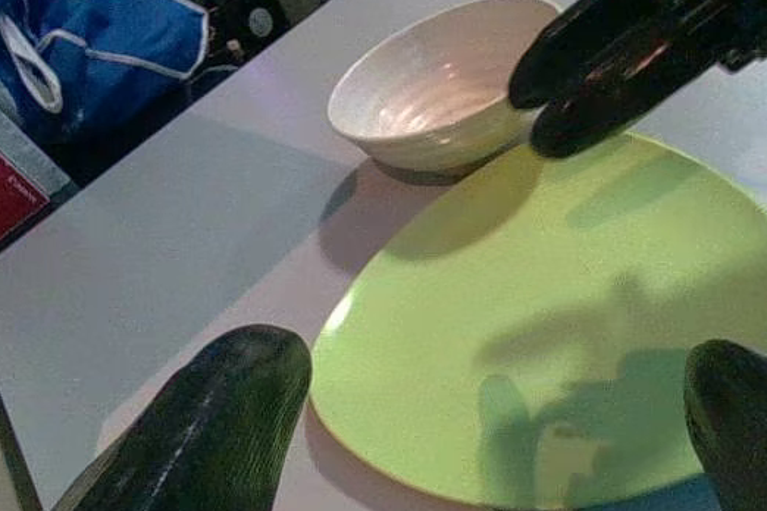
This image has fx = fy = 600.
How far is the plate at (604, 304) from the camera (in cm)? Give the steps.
True size ≈ 20.5 cm
Edge pixels: (400, 480), (741, 188)
Apparent size = √((741 - 400)² + (480 - 188)²) = 449 px
Distance from the camera = focal length × true size / apparent size = 600 × 20.5 / 449 = 27.4 cm
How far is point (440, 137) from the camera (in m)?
0.349
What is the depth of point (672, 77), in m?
0.195
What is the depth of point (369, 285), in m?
0.334
